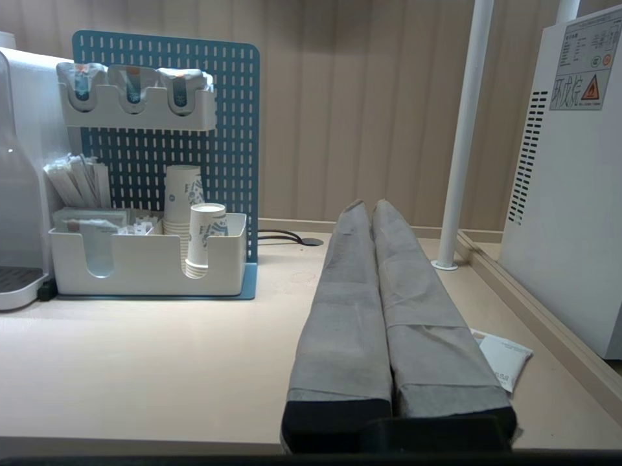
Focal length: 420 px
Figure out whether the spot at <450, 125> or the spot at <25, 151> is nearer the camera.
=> The spot at <25, 151>.
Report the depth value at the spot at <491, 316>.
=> 662 mm.
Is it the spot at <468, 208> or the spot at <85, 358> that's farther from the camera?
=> The spot at <468, 208>.
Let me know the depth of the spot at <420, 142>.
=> 999 mm.
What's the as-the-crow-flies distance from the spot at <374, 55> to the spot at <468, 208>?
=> 427 mm.
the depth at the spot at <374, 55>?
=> 938 mm.
